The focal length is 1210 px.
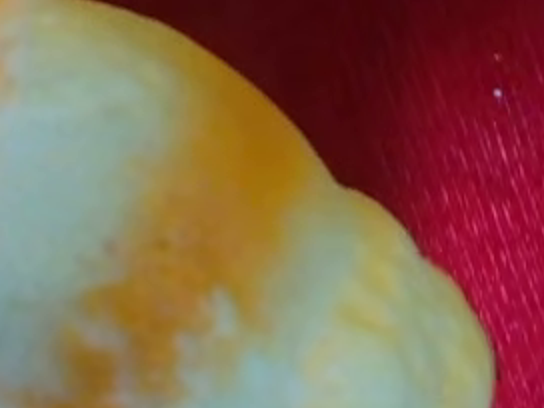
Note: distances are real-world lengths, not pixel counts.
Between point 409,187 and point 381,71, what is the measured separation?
0.063 ft

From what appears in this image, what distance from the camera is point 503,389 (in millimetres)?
202

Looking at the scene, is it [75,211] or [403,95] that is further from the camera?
[403,95]

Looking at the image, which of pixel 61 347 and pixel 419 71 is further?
pixel 419 71

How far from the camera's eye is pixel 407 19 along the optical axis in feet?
0.63

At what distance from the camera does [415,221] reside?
7.77 inches

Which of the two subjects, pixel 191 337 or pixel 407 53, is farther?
pixel 407 53

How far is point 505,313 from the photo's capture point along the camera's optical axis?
0.20m

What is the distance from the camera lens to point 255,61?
0.19 m

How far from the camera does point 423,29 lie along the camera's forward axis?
19.3cm

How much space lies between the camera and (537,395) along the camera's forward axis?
204mm

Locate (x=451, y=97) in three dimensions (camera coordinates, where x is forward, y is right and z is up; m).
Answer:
(0.195, 0.028, 0.017)

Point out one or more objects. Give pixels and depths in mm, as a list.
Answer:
- bread roll [49,321]: 88 mm

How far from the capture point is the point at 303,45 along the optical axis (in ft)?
0.63

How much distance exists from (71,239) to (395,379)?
0.03 metres

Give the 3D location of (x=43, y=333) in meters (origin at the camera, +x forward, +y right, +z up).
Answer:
(0.088, -0.017, -0.009)
